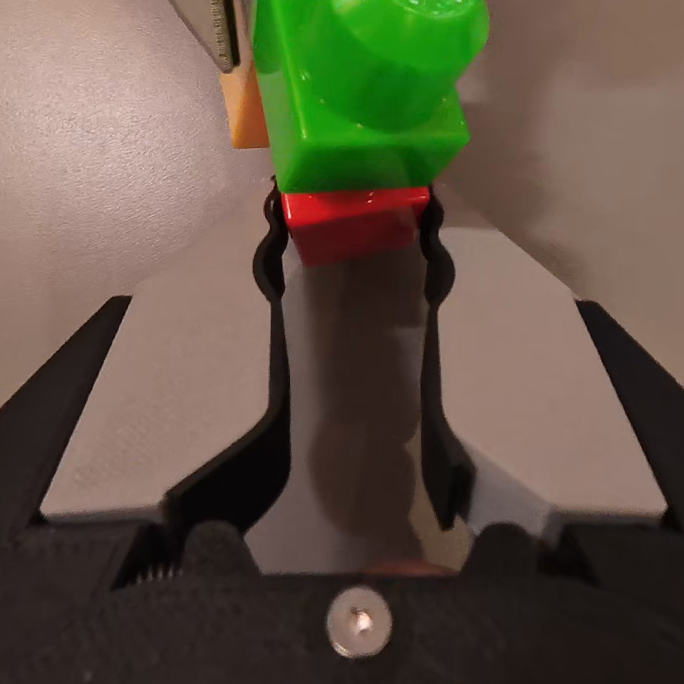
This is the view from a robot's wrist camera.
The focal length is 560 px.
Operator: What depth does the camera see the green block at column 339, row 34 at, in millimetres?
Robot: 73
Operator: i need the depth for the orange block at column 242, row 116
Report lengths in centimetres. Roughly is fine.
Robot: 12
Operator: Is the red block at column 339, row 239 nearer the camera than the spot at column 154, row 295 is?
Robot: nope
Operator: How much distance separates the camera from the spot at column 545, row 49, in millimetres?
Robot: 159
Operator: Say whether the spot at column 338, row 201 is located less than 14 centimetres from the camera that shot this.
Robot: yep
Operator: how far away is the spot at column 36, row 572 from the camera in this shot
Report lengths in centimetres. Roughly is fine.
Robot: 6
